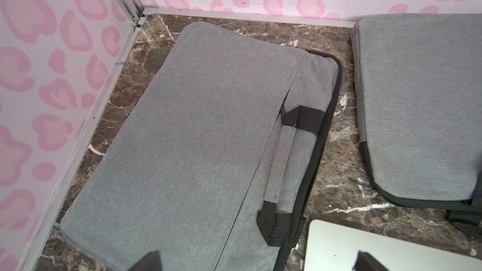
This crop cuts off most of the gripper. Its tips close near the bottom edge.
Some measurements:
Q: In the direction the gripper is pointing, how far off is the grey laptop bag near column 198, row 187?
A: 164 millimetres
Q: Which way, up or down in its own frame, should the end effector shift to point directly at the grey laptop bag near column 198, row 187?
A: Down
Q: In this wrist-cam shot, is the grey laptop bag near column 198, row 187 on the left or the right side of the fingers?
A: Left
